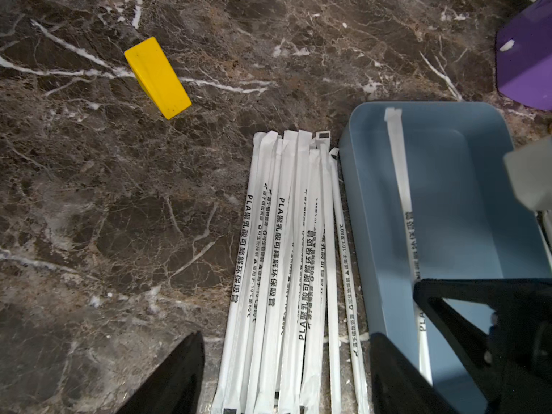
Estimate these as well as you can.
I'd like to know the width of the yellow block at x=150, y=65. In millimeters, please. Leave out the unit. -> 31
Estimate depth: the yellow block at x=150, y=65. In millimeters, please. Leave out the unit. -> 211
